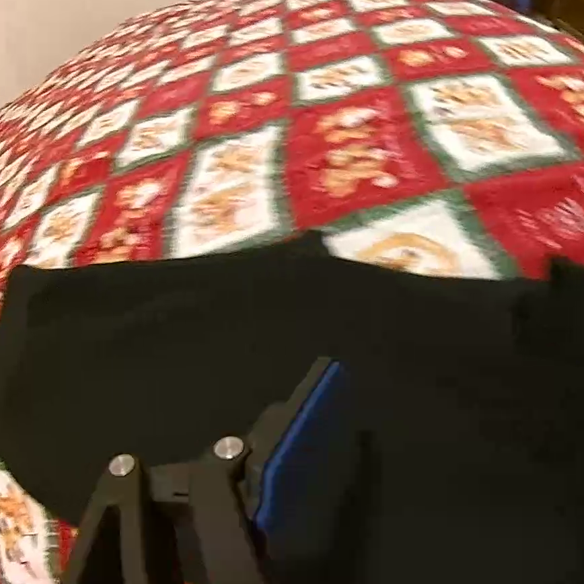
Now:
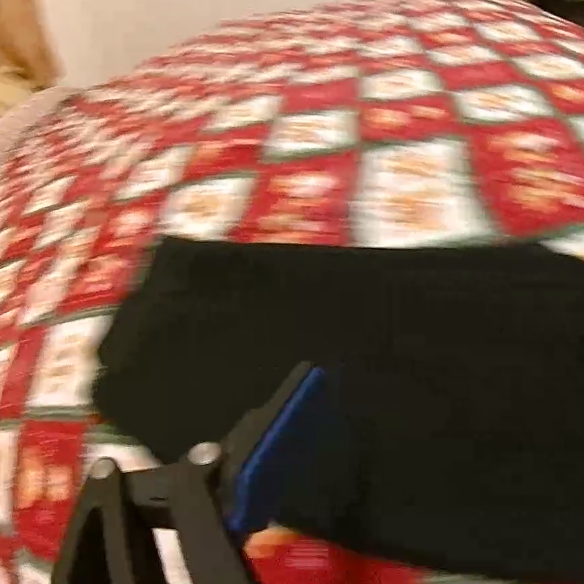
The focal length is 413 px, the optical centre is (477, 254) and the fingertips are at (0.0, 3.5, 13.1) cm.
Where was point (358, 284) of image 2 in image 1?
[144, 302]
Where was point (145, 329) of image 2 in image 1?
[18, 361]
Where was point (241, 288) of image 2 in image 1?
[76, 314]
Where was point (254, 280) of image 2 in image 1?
[84, 305]
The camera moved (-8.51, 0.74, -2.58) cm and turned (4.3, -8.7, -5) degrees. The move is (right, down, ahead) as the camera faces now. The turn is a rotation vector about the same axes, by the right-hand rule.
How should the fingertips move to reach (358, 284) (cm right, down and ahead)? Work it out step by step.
Same point in image 1: (144, 302)
Lens distortion: too large to triangulate
Depth ≈ 20.6 cm
Right of the camera ≈ -6.1 cm
Down from the camera ≈ 1.6 cm
Offset = (right, down, depth) - fingertips = (-6.1, 1.6, 20.6) - (0.0, 3.5, 13.1) = (-6.1, -1.9, 7.5) cm
Between the fingers? no
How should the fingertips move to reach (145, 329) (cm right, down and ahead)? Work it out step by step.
Same point in image 1: (18, 361)
Lens distortion: too large to triangulate
Depth ≈ 18.2 cm
Right of the camera ≈ -19.6 cm
Down from the camera ≈ 4.4 cm
Offset = (right, down, depth) - fingertips = (-19.6, 4.4, 18.2) - (0.0, 3.5, 13.1) = (-19.6, 0.9, 5.1) cm
Between the fingers? no
